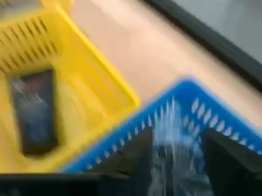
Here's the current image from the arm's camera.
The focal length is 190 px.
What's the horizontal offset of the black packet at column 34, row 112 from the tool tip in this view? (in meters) 0.141 meters to the left
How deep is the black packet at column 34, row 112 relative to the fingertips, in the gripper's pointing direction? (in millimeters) ~90 millimeters
